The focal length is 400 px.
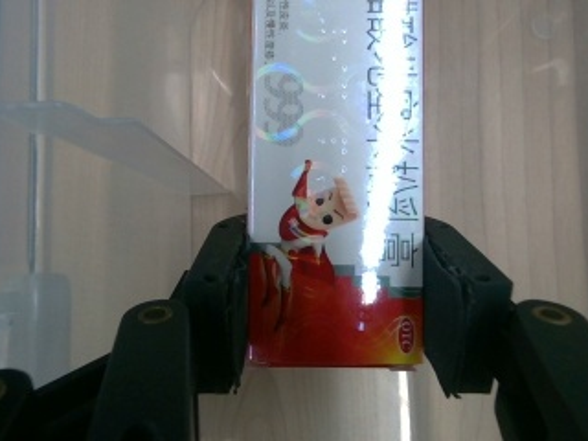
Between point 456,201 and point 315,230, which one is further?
point 456,201

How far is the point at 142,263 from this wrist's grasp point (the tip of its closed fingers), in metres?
0.09

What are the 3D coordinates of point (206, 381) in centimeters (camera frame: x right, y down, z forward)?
(-1.7, 3.1, 7.6)

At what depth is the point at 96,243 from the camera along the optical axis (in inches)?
6.61

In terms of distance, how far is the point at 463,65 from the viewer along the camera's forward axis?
165 millimetres

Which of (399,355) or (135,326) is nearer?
(135,326)

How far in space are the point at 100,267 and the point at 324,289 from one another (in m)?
0.12

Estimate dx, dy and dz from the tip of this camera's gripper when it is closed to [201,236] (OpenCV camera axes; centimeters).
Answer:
(-4.8, 0.0, 5.4)

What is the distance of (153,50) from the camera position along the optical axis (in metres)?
0.17

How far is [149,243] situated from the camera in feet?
0.55

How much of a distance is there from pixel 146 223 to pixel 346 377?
0.10m

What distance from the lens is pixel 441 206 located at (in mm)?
163

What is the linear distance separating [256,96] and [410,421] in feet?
0.46

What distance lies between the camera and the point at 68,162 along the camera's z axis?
17.0 cm

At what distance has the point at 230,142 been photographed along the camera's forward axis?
0.17 meters

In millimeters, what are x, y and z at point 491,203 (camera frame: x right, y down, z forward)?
(80, -7, 162)

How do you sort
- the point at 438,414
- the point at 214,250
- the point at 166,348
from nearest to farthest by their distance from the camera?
1. the point at 166,348
2. the point at 214,250
3. the point at 438,414

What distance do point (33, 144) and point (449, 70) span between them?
17.9 centimetres

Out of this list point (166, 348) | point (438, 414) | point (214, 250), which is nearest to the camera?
point (166, 348)

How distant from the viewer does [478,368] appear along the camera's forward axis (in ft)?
0.25

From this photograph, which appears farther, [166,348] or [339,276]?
[339,276]

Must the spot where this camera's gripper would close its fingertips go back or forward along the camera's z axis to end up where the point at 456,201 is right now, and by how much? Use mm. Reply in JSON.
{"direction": "forward", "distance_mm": 50}

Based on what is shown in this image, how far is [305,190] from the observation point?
0.298 feet

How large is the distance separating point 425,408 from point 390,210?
0.354 ft

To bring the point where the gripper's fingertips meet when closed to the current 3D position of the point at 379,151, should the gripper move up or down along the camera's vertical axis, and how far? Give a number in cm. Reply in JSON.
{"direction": "up", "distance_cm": 2.2}

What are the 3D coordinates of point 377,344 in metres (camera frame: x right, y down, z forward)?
(0.019, 0.028, 0.089)

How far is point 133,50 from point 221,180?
6.9cm
